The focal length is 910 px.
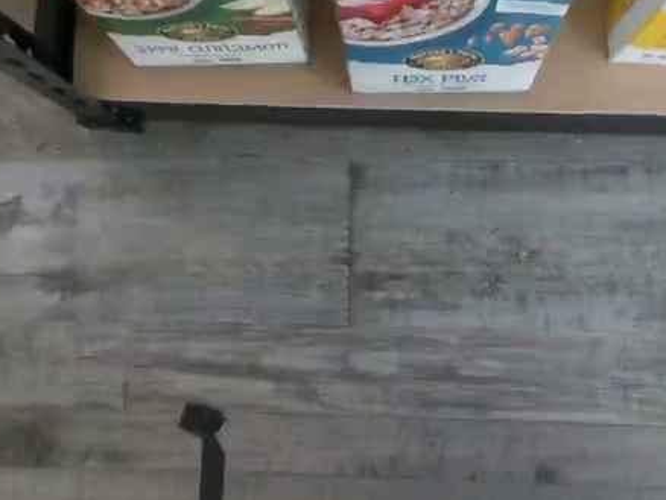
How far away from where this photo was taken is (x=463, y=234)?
28.33 inches

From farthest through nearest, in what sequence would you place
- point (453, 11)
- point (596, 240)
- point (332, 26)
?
point (596, 240) > point (332, 26) > point (453, 11)

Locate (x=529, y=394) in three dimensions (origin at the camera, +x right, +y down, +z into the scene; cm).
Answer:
(15.3, 11.2, 70.8)

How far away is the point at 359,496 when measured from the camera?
71.6 cm

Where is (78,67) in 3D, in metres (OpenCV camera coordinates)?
(-0.185, -0.133, 0.674)

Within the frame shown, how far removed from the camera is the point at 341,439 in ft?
2.361

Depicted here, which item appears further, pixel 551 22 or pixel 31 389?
pixel 31 389

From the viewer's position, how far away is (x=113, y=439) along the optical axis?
28.99 inches

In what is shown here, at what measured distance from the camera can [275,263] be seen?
732mm

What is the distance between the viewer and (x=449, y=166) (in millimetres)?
725

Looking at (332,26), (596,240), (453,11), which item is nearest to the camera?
(453,11)

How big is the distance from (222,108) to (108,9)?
0.507 ft

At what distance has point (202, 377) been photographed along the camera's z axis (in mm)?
732

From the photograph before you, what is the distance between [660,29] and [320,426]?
0.382m

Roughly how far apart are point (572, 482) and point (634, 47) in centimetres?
32.7

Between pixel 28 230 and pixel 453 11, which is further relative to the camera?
pixel 28 230

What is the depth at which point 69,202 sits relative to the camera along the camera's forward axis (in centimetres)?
75.0

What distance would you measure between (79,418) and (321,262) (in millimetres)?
230

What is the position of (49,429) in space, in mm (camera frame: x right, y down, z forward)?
(-226, 143, 741)

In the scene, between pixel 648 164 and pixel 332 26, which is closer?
pixel 332 26

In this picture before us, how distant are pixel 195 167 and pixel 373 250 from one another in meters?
0.159

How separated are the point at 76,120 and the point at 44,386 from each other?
0.214 m

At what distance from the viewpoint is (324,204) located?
0.731 metres
